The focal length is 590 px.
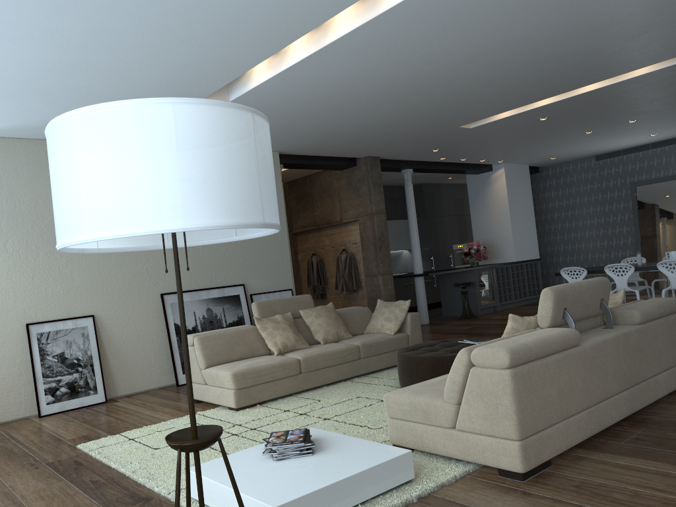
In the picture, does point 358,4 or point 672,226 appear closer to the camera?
point 358,4

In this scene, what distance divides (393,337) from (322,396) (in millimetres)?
1384

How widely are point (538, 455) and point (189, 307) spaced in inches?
205

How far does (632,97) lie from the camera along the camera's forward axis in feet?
25.0

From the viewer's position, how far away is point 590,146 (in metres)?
11.2

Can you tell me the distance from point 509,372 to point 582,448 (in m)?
0.85

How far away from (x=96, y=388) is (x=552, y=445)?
200 inches

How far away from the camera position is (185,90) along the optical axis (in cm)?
540

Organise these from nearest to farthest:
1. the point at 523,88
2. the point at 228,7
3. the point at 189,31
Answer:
1. the point at 228,7
2. the point at 189,31
3. the point at 523,88

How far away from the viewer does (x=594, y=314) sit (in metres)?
4.07

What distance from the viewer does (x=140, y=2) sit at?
12.0 feet

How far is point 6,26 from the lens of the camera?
12.4 feet

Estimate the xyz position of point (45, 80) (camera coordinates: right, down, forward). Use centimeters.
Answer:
(-238, -141, 478)

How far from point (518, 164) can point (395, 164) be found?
3.48m

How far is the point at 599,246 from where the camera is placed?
12595mm

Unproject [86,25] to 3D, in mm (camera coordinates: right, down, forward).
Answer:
(-1668, -1514, 3886)

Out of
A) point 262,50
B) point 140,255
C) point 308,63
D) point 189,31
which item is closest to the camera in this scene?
point 189,31

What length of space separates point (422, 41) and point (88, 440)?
4341mm

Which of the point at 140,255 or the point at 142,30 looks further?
the point at 140,255

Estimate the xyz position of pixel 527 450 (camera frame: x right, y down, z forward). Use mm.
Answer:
(991, 1029, 3058)

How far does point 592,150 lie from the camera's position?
11.7 m

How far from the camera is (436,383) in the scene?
382 centimetres

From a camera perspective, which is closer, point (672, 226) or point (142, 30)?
point (142, 30)
